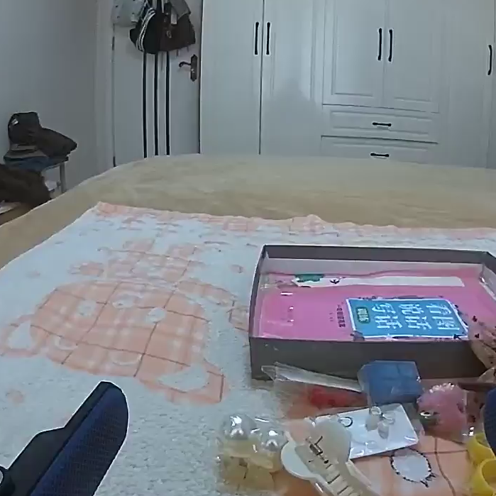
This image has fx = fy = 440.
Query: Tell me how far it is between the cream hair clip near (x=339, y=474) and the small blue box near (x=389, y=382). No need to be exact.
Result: About 0.10 metres
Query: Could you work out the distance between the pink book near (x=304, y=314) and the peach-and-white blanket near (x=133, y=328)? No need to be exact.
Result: About 0.18 metres
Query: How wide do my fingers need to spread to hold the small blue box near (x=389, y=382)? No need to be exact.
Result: About 0.03 metres
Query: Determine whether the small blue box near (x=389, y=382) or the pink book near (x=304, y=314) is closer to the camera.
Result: The small blue box
